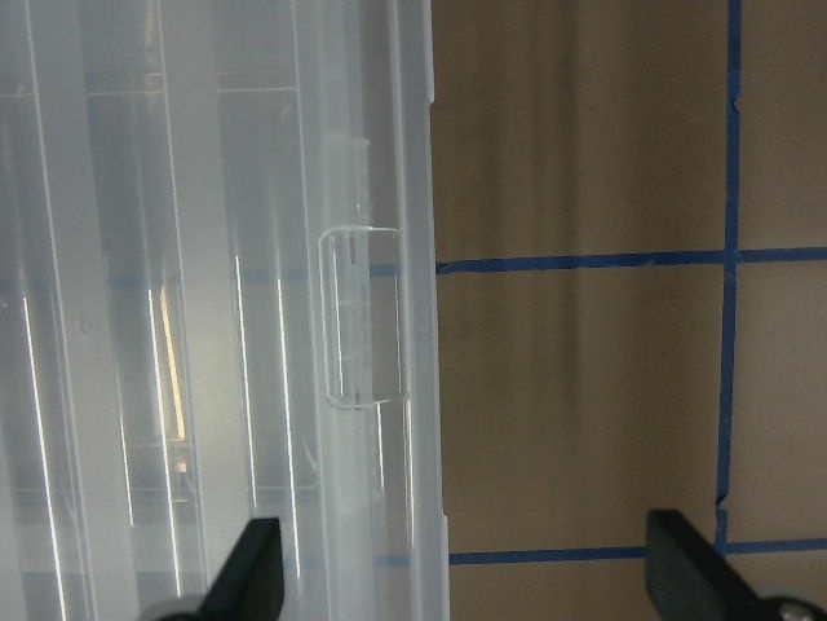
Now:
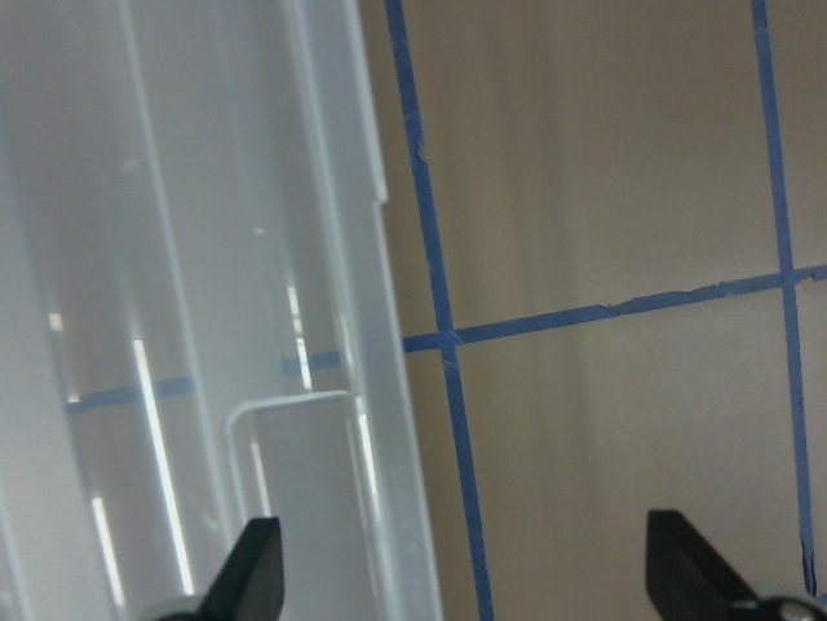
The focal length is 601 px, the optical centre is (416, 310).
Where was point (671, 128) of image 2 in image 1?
out of view
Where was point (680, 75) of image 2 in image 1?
out of view
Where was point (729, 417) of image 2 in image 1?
out of view
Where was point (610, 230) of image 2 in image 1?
out of view
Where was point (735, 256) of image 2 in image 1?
out of view
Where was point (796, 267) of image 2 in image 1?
out of view
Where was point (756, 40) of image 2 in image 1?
out of view
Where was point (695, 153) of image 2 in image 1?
out of view
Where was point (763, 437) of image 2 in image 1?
out of view
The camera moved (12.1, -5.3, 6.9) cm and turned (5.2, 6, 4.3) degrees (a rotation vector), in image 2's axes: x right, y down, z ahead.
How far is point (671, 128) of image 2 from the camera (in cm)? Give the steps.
Same point in image 1: out of view, so can't triangulate
Depth ≈ 41.2 cm
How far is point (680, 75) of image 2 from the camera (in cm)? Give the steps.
Same point in image 1: out of view, so can't triangulate
Depth ≈ 40.8 cm
